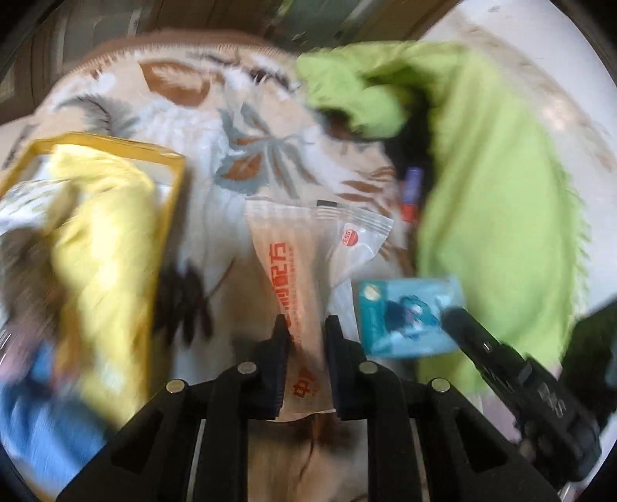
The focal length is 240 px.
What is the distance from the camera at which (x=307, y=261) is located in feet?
0.342

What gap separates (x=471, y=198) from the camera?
232 mm

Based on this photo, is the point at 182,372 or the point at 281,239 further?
the point at 182,372

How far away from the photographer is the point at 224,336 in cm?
16.3

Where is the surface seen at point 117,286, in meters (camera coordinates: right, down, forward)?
(-0.102, 0.014, 0.097)

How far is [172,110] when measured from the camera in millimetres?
201

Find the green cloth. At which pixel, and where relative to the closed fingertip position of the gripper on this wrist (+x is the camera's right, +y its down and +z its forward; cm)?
[493,192], offset (23.4, -11.8, 9.1)

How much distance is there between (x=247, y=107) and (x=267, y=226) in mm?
260

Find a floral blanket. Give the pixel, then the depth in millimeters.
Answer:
(185, 115), 208 millimeters

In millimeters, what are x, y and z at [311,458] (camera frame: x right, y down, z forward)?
(4, 173, 153)

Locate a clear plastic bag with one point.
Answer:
(308, 270)

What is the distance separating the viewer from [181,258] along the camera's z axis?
0.535ft

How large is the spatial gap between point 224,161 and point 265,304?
0.146m

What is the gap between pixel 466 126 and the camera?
220mm

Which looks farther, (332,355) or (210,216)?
(210,216)

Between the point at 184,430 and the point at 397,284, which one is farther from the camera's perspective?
the point at 397,284

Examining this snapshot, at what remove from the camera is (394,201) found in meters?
0.313

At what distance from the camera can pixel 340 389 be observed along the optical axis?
0.070 m

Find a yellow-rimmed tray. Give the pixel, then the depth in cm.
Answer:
(169, 192), 14.7 cm

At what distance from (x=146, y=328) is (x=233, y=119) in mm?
251

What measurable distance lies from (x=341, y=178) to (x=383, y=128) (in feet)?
0.464

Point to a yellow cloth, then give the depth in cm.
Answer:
(112, 239), 9.9 cm
